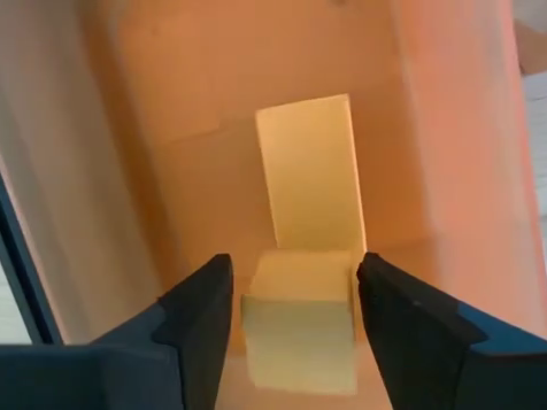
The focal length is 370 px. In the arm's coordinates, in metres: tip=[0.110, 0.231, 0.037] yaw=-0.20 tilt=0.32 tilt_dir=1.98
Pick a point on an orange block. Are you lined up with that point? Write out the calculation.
Orange block: at (298, 327)
Where the gripper would land: (292, 275)
Offset right in the image ≈ 0.002 m
Offset up in the image ≈ -0.012 m
Image right, in the arm's axes = (cos(yaw), sin(yaw)) = (cos(-0.20), sin(-0.20)) = (0.980, -0.199)
Image up, in the arm's axes = (-sin(yaw), cos(yaw)) = (0.199, 0.980)
Move = offset right × image right + offset up × image up = 0.002 × (0.980, -0.199) + (-0.012) × (0.199, 0.980) = (0.000, -0.012) m
Target = tip + move = (0.110, 0.231) + (0.000, -0.012) = (0.110, 0.219) m
Length of the move = √(0.000² + (-0.012)²) = 0.012 m
Lined up (within 0.02 m)? 0.012 < 0.02, so yes
